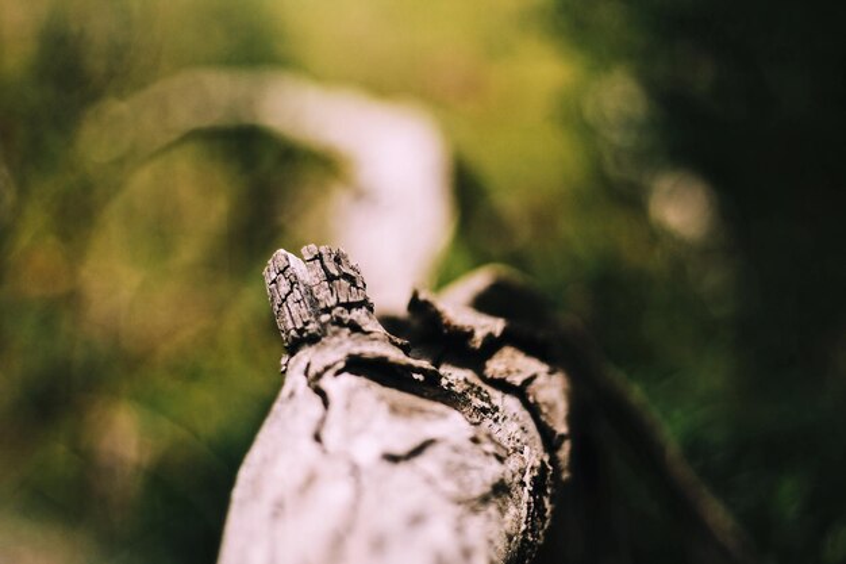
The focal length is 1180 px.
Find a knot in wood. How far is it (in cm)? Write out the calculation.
Pixel: (315, 294)
Opposite edges: (265, 284), (372, 303)
Span in pixels = sqrt((372 - 265)**2 + (303 - 284)**2) = 109 px
Physical span ~ 2.6 cm
Distance = focal length * physical span / span in pixels = 1180 * 2.6 / 109 = 28.1 cm
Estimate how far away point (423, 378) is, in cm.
27.3
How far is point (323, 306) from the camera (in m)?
0.279
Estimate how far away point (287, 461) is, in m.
0.254
